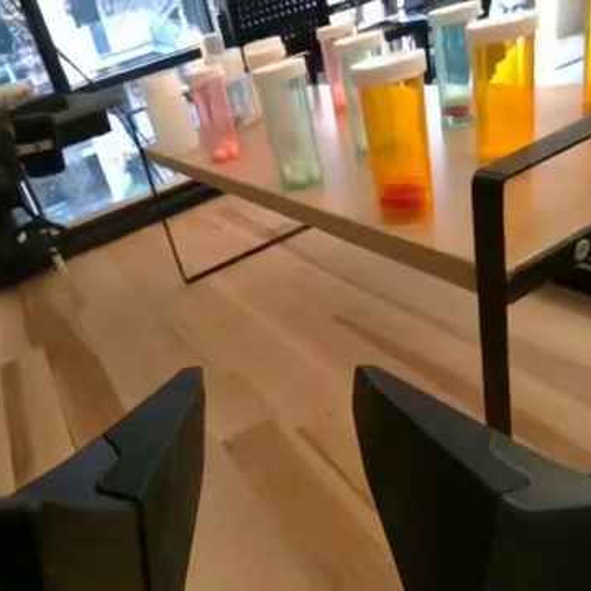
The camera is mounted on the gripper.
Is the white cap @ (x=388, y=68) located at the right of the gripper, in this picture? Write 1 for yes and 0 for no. 1
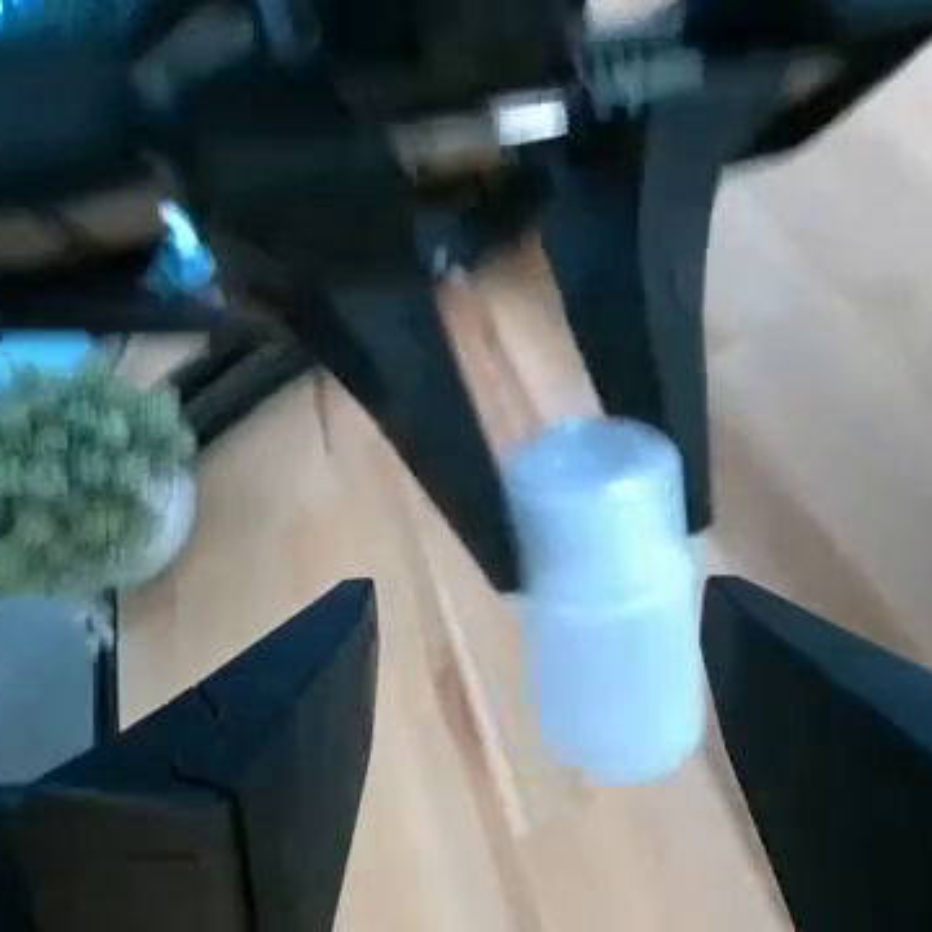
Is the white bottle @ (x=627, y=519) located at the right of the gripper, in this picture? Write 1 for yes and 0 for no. 1
